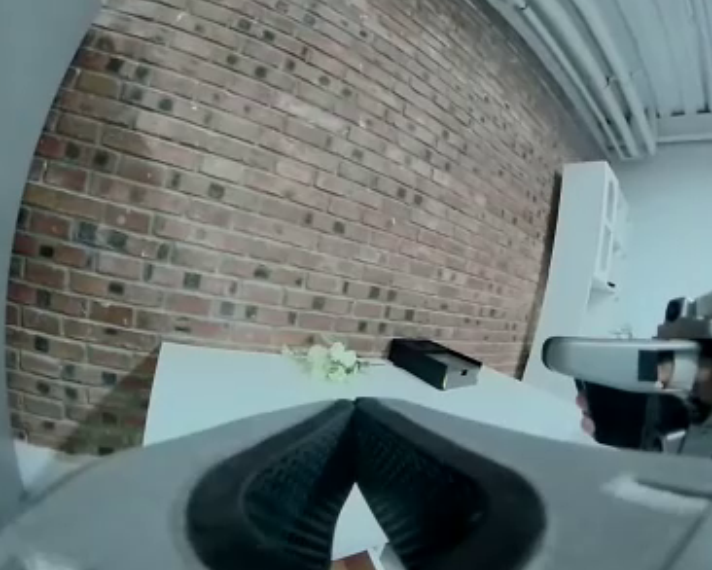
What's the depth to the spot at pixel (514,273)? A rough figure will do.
About 1415 mm from the camera.
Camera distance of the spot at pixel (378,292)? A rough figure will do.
985 mm.
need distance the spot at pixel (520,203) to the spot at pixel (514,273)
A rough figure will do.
365 mm
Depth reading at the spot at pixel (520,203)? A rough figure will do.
Its depth is about 1355 mm.
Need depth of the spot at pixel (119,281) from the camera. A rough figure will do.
I'd say 595 mm.
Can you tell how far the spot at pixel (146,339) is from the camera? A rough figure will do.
650 mm or so.
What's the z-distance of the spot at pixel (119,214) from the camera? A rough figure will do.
I'd say 568 mm.
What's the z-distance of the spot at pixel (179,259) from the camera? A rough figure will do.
662 mm, roughly.
